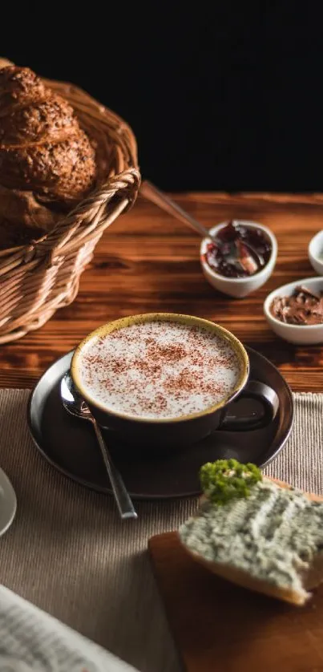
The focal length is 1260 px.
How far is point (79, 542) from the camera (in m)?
0.729
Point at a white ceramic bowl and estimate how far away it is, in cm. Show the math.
Pixel: (239, 282)
Edges: (212, 286), (276, 240)
Size in the image = √((276 - 212)² + (286 - 240)²) = 79 px
True size ≈ 5.9 cm
Depth = focal length × true size / size in the image = 1260 × 5.9 / 79 = 94.1 cm
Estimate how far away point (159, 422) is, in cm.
71.7
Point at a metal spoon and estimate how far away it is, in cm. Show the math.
Pixel: (112, 471)
Edges: (64, 376), (133, 517)
Size in the image = √((133 - 64)² + (517 - 376)²) = 157 px
True size ≈ 9.8 cm
Depth = focal length × true size / size in the image = 1260 × 9.8 / 157 = 78.6 cm
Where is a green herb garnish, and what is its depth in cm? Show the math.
Pixel: (228, 479)
Edges: (201, 484), (261, 475)
Size in the image = √((261 - 201)² + (484 - 475)²) = 61 px
True size ≈ 3.4 cm
Depth = focal length × true size / size in the image = 1260 × 3.4 / 61 = 70.2 cm
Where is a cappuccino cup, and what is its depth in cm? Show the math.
Pixel: (167, 378)
Edges: (72, 366), (276, 394)
Size in the image = √((276 - 72)² + (394 - 366)²) = 206 px
True size ≈ 12.4 cm
Depth = focal length × true size / size in the image = 1260 × 12.4 / 206 = 75.8 cm
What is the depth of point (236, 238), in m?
0.981
